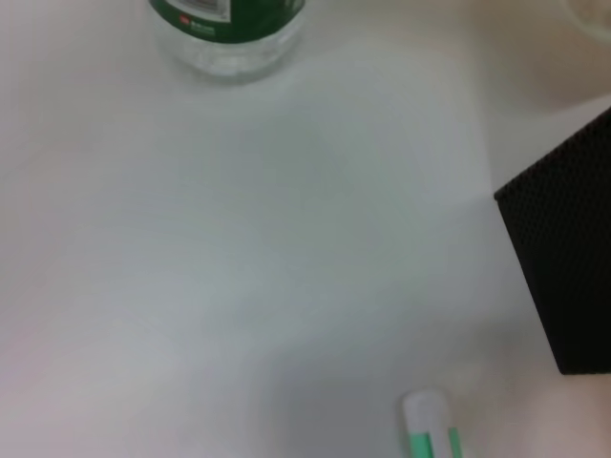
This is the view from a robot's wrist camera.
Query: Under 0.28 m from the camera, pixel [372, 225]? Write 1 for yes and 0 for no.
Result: 1
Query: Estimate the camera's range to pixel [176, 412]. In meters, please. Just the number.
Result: 0.188
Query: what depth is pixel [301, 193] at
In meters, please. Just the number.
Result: 0.214
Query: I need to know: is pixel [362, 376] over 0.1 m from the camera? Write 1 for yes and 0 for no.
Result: 1
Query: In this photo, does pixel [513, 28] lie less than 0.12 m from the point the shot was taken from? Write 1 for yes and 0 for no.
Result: 0
